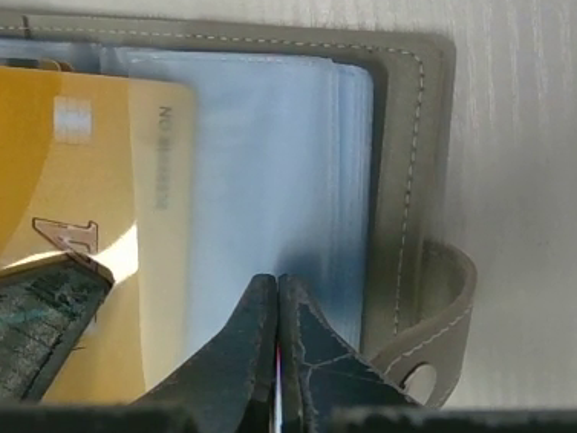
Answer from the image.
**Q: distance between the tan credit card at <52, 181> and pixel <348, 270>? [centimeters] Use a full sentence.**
As the crow flies, the tan credit card at <52, 181> to pixel <348, 270> is 7.2 centimetres.

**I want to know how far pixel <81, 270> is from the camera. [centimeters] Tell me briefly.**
Pixel <81, 270> has a depth from the camera of 15.9 centimetres.

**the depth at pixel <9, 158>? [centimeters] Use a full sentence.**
Seen from the camera, pixel <9, 158> lies at a depth of 15.6 centimetres.

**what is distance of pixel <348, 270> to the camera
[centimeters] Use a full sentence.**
The distance between the camera and pixel <348, 270> comes out to 14.3 centimetres.

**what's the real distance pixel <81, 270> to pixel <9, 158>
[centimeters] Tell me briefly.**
distance from pixel <81, 270> to pixel <9, 158> is roughly 3.1 centimetres

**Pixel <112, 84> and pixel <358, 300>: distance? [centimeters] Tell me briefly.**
Going straight from pixel <112, 84> to pixel <358, 300> covers 7.2 centimetres.

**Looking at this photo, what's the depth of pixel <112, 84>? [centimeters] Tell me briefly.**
The camera is separated from pixel <112, 84> by 14.7 centimetres.

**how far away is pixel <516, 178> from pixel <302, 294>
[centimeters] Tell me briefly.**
distance from pixel <302, 294> to pixel <516, 178> is roughly 4.8 centimetres

